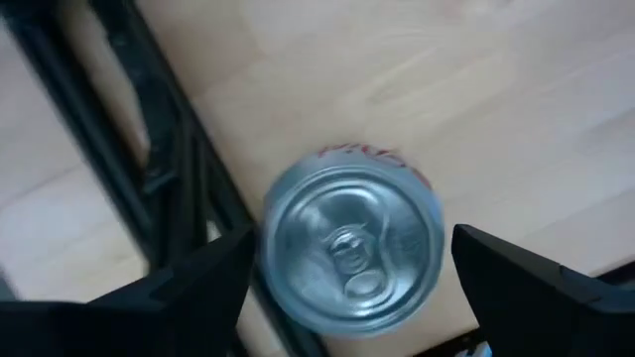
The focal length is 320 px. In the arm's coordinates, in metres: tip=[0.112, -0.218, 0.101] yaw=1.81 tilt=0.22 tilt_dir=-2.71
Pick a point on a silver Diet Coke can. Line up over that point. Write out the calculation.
Silver Diet Coke can: at (353, 234)
Where the gripper would land: (350, 237)
Gap right in the image: about 0.000 m
Gap up in the image: about 0.002 m
Image right, in the arm's axes = (cos(yaw), sin(yaw)) = (cos(1.81), sin(1.81)) = (-0.237, 0.972)
Image up, in the arm's axes = (-sin(yaw), cos(yaw)) = (-0.972, -0.237)
Move = gap right * image right + gap up * image up = 0.000 * (-0.237, 0.972) + 0.002 * (-0.972, -0.237) = (-0.002, 0.000) m
Goal = tip + move = (0.112, -0.218) + (-0.002, 0.000) = (0.110, -0.218) m
Length of the move = sqrt((-0.002)^2 + 0.000^2) = 0.002 m
Lined up before moving (within 0.02 m)? 0.002 < 0.02, so yes
